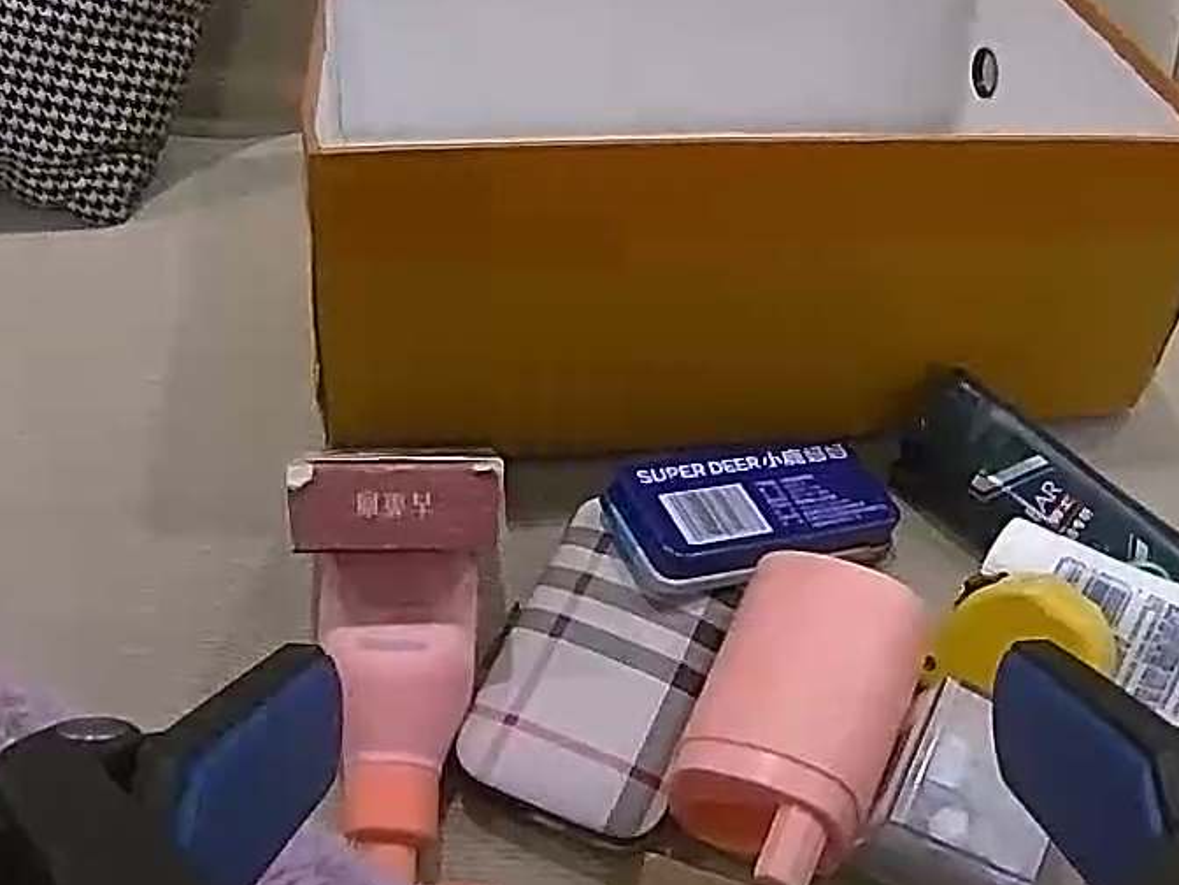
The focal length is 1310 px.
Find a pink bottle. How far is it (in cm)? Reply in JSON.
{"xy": [802, 710], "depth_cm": 28.3}
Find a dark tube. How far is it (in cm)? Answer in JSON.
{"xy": [1065, 508], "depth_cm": 35.5}
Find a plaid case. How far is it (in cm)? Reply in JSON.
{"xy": [600, 692], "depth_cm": 30.7}
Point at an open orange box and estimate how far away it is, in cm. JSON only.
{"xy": [750, 288], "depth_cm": 35.7}
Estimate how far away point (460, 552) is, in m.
0.303
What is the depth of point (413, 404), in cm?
35.9
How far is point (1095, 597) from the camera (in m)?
0.328
